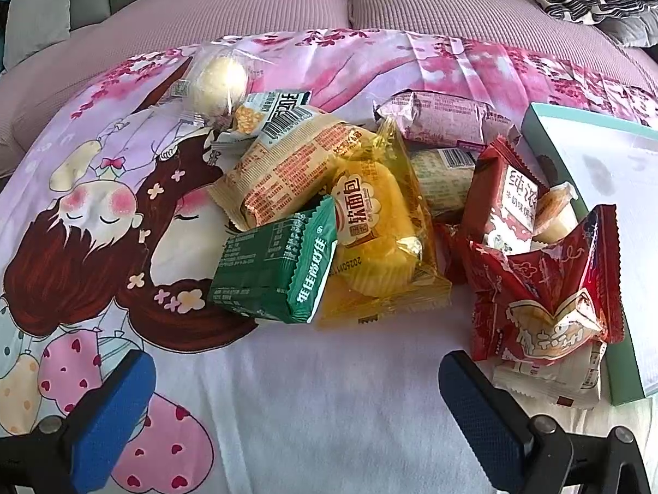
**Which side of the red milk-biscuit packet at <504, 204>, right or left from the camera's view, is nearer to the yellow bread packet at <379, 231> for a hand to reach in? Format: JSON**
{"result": "left"}

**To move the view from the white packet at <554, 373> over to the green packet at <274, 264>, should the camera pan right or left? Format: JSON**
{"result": "left"}

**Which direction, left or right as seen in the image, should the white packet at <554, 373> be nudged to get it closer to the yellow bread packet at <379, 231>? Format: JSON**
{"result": "left"}

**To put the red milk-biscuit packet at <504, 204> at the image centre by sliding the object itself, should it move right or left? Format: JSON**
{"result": "left"}

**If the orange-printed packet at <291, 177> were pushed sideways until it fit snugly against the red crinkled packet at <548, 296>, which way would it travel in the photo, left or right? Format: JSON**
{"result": "right"}

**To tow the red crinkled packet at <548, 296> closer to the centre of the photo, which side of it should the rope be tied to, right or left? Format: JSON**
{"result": "left"}

